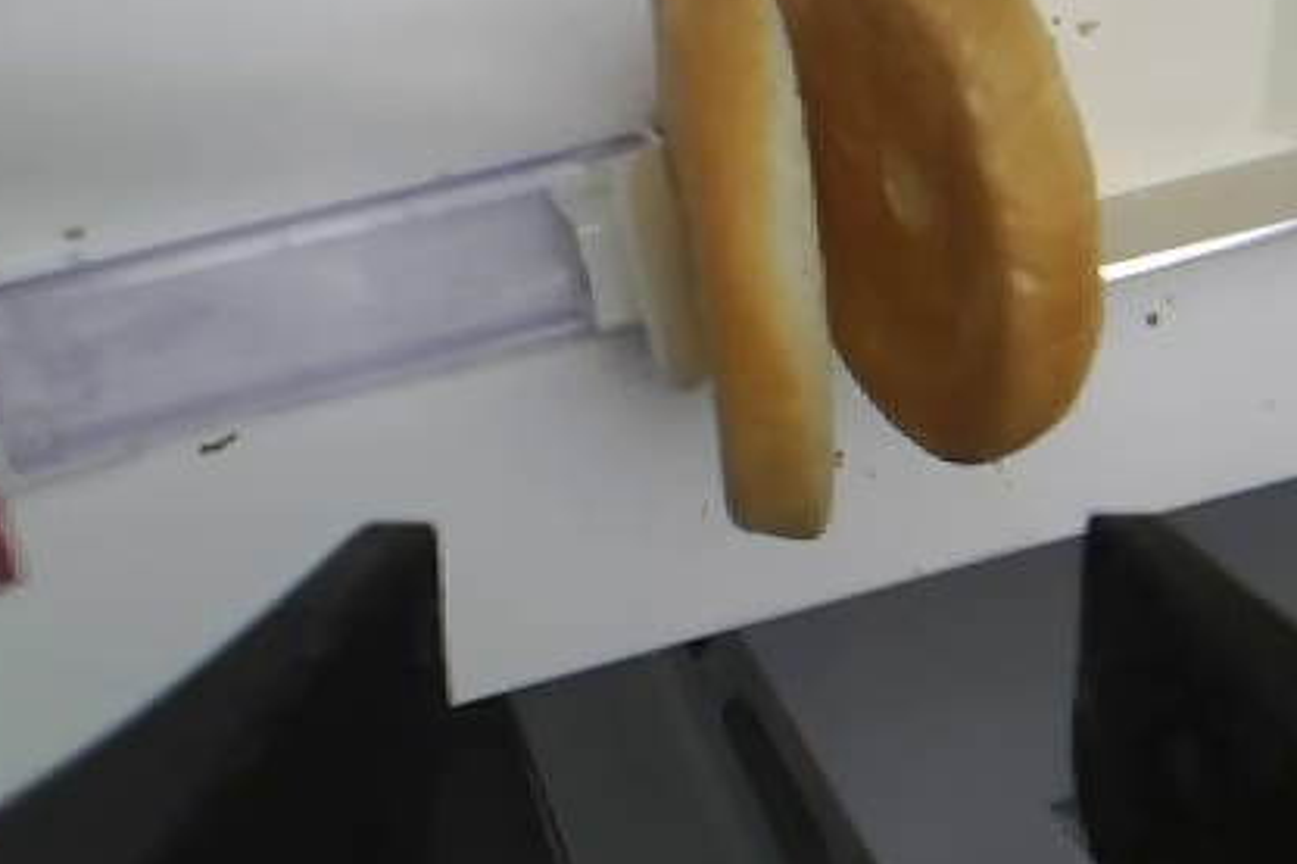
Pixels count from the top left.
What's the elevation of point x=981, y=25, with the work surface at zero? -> about 9.1 cm
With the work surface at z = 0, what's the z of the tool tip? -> about 17.7 cm
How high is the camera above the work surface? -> about 28.9 cm
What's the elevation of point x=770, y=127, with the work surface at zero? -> about 9.3 cm
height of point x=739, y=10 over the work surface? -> about 8.2 cm
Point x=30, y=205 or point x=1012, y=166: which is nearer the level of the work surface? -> point x=30, y=205
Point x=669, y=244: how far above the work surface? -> about 5.2 cm
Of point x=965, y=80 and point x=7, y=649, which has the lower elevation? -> point x=7, y=649
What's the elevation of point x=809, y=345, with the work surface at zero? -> about 9.9 cm
